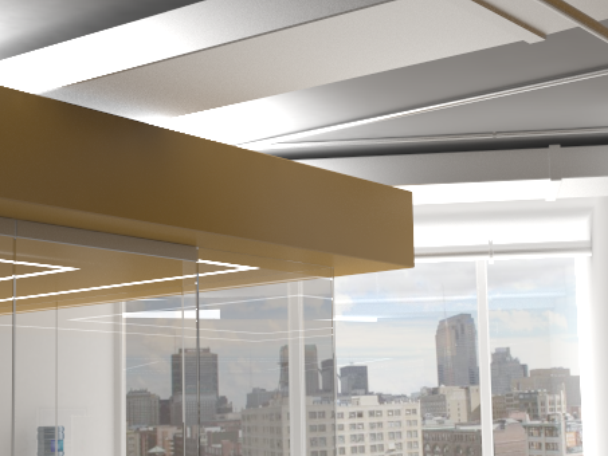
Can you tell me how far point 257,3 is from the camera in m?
6.69

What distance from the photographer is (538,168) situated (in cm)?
1104

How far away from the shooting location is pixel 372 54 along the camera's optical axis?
699cm

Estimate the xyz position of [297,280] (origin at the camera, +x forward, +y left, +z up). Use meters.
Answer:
(10.21, 0.06, -0.46)

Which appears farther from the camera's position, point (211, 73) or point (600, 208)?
point (600, 208)

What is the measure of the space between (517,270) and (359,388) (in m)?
2.98

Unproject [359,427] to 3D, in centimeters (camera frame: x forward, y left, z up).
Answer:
(1776, -83, -300)

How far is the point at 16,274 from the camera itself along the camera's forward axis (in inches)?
312

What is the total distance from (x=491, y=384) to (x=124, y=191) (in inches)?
418

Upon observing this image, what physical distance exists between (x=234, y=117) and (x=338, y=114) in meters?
0.89

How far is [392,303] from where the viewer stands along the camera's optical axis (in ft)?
59.0

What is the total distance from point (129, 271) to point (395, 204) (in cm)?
288

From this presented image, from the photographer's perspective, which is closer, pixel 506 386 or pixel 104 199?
pixel 104 199

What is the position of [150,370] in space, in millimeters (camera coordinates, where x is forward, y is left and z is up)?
(8757, 1121, -1052)

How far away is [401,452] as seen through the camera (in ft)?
57.8

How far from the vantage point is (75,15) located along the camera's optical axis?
7706 millimetres

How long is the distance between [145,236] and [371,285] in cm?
958

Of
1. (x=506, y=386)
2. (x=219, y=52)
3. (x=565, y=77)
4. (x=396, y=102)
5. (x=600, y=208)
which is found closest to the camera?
(x=219, y=52)

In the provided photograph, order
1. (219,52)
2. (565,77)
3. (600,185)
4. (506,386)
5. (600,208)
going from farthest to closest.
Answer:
(506,386), (600,208), (600,185), (565,77), (219,52)

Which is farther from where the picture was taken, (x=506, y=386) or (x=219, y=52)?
(x=506, y=386)

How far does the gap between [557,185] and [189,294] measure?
3970 mm

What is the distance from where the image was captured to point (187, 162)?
860cm

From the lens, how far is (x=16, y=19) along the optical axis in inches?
306
